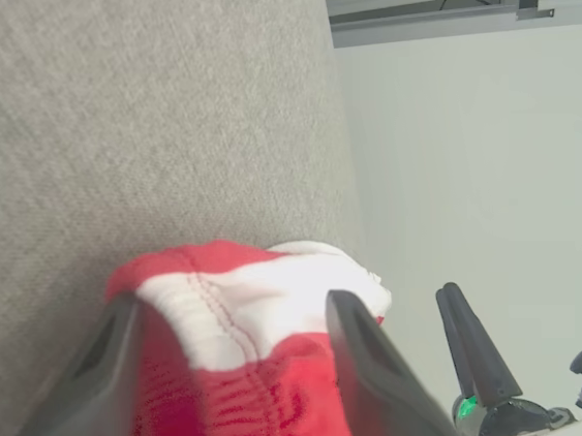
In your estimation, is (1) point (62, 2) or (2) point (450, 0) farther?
(2) point (450, 0)

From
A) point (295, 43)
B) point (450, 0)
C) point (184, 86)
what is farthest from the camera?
point (450, 0)

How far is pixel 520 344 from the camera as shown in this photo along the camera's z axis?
2.678 feet

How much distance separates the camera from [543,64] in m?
0.558

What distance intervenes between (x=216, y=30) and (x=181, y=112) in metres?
0.038

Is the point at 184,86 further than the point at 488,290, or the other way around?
the point at 488,290

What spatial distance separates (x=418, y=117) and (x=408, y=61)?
0.071m

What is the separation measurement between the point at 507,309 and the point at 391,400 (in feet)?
2.570

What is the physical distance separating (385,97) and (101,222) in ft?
1.813

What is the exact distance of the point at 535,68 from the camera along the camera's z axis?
0.563 meters

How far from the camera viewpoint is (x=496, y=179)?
25.97 inches

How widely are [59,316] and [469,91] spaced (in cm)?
57.2

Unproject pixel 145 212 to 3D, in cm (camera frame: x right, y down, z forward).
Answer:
(-4.1, -0.1, 13.9)

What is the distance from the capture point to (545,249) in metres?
0.703

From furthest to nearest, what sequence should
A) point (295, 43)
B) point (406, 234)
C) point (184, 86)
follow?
point (406, 234) > point (295, 43) > point (184, 86)

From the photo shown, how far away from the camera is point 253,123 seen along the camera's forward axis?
20.5 cm

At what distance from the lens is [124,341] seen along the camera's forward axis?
0.090 metres

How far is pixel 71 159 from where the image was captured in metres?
0.113

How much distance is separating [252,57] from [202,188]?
0.066 m

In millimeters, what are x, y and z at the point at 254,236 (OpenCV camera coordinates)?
(-15, 8, 208)

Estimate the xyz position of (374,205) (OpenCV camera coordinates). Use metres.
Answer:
(0.116, -0.016, 0.738)

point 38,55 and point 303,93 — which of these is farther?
point 303,93

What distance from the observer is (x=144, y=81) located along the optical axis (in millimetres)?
137
